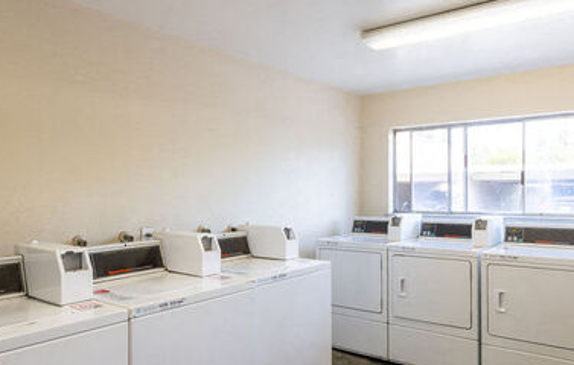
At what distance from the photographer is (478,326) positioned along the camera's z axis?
121 inches

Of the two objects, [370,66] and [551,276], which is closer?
[551,276]

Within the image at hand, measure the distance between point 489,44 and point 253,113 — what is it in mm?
1856

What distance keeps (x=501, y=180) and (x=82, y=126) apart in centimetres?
349

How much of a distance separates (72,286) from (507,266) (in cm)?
269

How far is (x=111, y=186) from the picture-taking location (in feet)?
8.88

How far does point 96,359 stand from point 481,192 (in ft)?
11.7

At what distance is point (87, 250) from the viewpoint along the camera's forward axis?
2.13m

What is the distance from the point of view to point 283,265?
8.94 feet

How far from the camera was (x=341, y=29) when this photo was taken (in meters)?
2.84

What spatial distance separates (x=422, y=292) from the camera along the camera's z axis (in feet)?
11.0

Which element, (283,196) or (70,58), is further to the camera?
(283,196)

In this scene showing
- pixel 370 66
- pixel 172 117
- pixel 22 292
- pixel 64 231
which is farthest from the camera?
pixel 370 66

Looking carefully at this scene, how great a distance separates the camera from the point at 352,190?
4.65 m

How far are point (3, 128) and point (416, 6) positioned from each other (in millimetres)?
2291

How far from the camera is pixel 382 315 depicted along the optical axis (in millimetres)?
3569

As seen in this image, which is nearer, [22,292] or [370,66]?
[22,292]

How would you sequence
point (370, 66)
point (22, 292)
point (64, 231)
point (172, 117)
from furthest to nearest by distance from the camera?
point (370, 66) > point (172, 117) > point (64, 231) > point (22, 292)

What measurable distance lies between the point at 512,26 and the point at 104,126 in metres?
2.61

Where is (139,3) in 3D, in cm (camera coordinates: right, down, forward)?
(-82, -101, 258)

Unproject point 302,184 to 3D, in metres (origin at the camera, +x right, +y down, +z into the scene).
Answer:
(0.16, 0.03, 4.00)

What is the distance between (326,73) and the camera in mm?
3909

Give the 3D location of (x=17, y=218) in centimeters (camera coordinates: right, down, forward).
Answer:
(-136, 19, 234)
